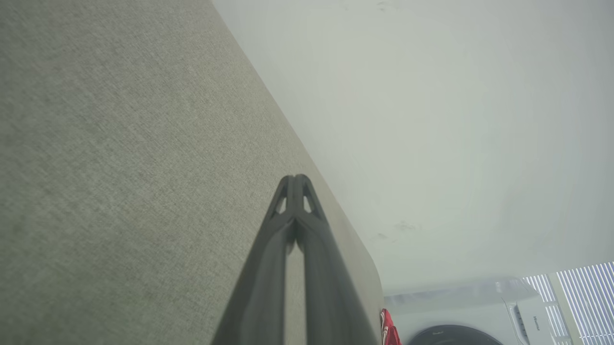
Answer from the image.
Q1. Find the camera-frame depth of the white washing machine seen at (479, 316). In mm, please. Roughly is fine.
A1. 1003 mm

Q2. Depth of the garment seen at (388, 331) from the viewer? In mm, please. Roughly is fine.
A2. 538 mm

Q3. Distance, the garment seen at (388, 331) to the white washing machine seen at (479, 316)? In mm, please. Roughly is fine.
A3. 797 mm

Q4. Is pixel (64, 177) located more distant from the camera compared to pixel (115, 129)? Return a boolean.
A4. false

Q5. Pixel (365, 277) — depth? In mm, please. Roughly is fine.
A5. 543 mm

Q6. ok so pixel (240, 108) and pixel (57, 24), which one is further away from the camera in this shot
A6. pixel (240, 108)

